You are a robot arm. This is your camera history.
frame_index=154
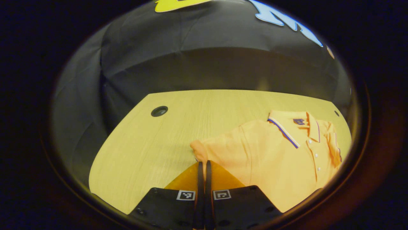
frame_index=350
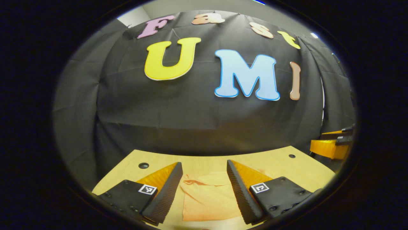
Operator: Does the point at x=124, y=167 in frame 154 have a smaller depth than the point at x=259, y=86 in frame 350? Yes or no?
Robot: Yes
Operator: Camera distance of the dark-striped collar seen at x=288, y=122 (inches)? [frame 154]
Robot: 7.2
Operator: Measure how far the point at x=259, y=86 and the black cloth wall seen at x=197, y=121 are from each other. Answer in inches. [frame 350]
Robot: 16.7
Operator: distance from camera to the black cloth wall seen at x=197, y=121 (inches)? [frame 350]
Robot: 21.0
